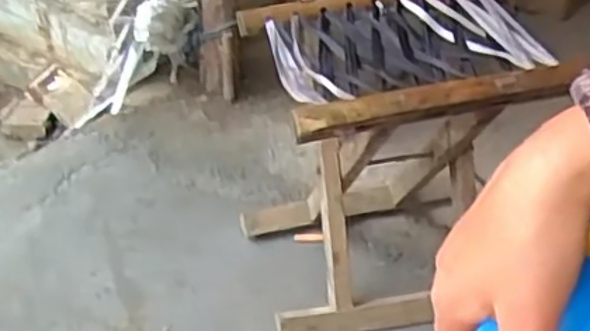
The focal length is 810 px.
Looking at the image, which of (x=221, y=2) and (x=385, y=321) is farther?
(x=221, y=2)

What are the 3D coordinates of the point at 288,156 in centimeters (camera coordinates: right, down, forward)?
(-0.8, -1.1, 102.0)

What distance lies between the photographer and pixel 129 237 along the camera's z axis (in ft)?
3.01

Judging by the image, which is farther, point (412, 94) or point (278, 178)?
point (278, 178)

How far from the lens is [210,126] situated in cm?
109.1

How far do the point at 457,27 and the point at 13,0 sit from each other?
734mm

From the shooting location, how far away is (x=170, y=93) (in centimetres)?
115.9

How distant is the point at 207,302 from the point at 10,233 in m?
0.26

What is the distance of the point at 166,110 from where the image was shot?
1117 millimetres

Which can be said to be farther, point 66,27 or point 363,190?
point 66,27

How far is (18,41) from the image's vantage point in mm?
1268

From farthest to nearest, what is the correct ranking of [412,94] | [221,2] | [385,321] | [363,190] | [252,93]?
[252,93], [221,2], [363,190], [385,321], [412,94]

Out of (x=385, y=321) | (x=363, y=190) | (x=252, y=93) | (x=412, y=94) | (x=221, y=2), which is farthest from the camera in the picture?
(x=252, y=93)

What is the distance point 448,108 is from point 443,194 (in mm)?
312

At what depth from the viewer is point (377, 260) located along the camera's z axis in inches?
35.44

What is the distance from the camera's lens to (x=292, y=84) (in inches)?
28.96

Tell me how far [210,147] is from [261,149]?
6.9 cm

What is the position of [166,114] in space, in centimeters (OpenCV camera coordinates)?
(-17.5, -7.0, 110.9)

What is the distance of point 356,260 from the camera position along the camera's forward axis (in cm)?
89.4

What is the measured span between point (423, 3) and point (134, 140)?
443 mm

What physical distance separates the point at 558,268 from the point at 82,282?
639 millimetres

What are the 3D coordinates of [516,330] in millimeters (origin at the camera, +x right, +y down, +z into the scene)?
(93, 69, 334)

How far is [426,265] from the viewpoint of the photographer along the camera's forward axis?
0.90 meters
